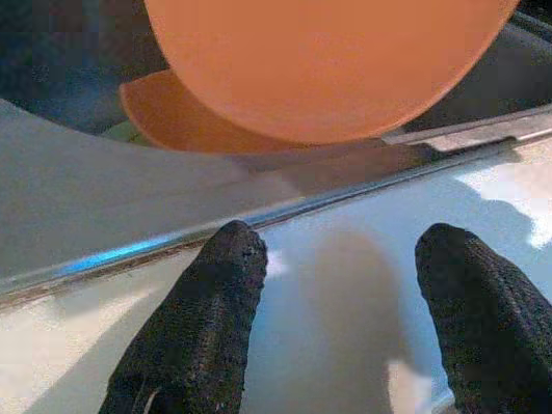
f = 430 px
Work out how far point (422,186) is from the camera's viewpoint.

I'd say 15.8 centimetres.

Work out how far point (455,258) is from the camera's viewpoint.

I'd say 8.1 centimetres.

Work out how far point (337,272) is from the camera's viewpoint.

I'd say 12.1 centimetres.

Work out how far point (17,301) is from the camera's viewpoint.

I'd say 9.8 centimetres.

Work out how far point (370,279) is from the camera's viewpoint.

I'd say 12.2 centimetres.

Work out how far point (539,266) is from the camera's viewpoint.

I'd say 14.3 centimetres.

